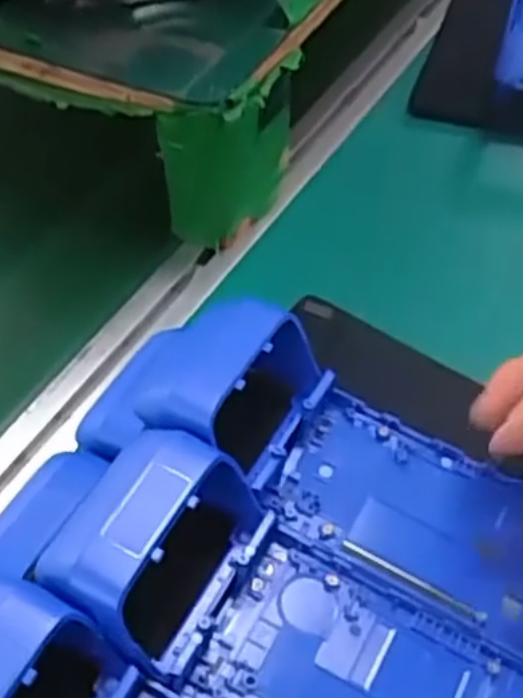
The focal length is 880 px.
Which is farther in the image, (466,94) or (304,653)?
(466,94)

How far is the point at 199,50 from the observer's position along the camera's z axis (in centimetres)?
51.9

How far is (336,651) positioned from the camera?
0.34 m

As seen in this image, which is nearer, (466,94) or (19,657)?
(19,657)

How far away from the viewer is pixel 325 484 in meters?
0.38

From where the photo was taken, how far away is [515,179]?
623mm

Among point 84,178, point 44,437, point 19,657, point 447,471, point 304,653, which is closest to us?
point 19,657

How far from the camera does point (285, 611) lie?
34.2cm

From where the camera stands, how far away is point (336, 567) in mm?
356

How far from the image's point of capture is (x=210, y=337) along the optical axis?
1.270 feet

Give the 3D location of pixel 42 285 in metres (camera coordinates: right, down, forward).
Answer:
(-0.174, -0.049, 0.692)

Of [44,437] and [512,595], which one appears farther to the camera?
[44,437]

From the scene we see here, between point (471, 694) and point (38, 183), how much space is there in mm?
461

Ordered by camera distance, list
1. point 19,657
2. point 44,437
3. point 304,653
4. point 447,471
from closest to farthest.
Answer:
point 19,657 < point 304,653 < point 447,471 < point 44,437

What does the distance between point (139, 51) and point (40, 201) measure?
0.17m

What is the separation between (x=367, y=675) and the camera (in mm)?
334

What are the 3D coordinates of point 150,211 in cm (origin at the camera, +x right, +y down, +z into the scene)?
(-8.3, -10.0, 65.1)

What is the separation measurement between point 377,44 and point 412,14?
0.06 m

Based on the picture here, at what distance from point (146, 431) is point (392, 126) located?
384mm

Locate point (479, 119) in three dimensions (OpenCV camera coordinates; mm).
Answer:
(156, -164, 654)

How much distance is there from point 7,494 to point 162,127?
0.22 m

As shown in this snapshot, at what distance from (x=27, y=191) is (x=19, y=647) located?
425 millimetres

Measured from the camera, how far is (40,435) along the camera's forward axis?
1.569 ft
